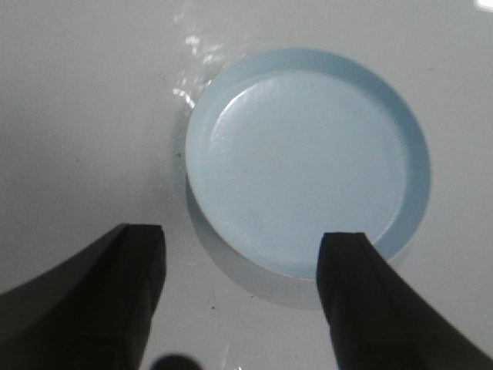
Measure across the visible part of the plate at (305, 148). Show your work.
True span: about 18.8 cm
Edges: (192, 191), (421, 130)
Span in pixels = sqrt((421 - 192)^2 + (191 - 130)^2) = 237 px
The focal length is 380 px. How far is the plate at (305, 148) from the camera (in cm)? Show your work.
Distance from the camera = focal length * true span / span in pixels = 380 * 18.8 / 237 = 30.1 cm
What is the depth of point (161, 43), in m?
0.316
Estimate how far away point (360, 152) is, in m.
0.301
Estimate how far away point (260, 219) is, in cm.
27.8
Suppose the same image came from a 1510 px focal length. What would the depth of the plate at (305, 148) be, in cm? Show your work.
Distance from the camera = focal length * true span / span in pixels = 1510 * 18.8 / 237 = 119.8 cm
